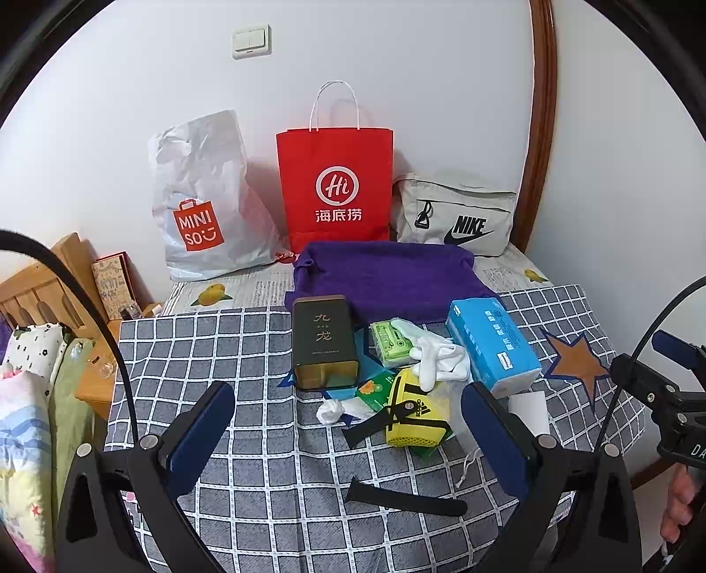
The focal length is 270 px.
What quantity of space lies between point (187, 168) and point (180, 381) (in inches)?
13.52

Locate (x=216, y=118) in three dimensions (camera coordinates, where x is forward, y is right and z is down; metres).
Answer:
(0.323, -0.213, -0.305)

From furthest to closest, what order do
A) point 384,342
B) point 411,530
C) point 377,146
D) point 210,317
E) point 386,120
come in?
point 386,120
point 377,146
point 210,317
point 384,342
point 411,530

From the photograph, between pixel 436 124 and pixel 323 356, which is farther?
pixel 436 124

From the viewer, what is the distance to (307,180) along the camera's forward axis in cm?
49.4

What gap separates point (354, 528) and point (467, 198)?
65.6 cm

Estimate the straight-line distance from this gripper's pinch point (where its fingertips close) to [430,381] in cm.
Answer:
19.5

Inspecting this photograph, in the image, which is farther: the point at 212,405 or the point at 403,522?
the point at 403,522

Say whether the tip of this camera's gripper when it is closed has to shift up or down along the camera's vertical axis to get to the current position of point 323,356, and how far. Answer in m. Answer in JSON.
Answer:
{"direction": "down", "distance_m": 0.024}

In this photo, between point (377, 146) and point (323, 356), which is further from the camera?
point (377, 146)

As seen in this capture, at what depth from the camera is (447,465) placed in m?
0.258

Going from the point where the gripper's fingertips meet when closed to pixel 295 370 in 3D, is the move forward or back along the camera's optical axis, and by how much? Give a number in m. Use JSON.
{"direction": "forward", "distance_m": 0.177}

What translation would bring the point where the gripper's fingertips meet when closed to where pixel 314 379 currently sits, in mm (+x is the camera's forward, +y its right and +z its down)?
(195, -41, 56)

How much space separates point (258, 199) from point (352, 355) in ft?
1.248

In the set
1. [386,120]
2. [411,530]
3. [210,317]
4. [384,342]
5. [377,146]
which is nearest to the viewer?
[411,530]

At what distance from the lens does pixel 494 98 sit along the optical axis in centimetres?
50.1

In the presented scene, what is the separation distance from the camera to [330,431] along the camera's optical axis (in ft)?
0.972

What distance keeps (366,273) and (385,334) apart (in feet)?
0.596

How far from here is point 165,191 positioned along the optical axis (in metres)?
0.367

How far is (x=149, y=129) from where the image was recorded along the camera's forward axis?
429 millimetres

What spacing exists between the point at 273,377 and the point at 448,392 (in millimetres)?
230

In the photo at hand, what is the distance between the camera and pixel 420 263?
22.22 inches

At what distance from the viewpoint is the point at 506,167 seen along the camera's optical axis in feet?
2.120

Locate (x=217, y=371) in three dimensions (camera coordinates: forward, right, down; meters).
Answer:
(0.354, -0.189, 0.095)

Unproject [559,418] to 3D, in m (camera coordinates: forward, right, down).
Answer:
(0.270, 0.297, 0.157)

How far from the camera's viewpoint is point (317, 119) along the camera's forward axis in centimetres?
51.9

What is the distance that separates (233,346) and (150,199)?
52.9cm
